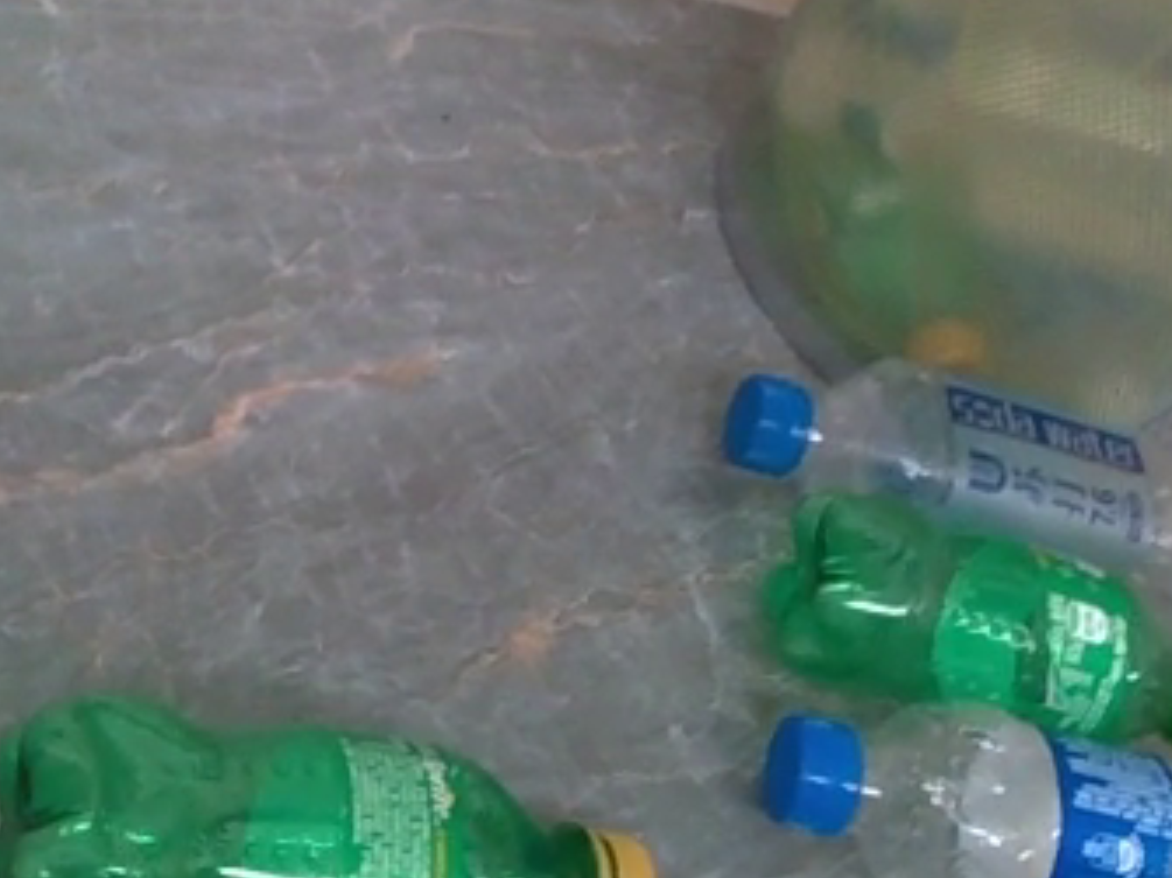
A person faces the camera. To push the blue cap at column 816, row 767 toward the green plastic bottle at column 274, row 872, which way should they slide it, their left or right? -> Right
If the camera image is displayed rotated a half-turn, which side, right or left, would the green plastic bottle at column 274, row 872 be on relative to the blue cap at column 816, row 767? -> Right
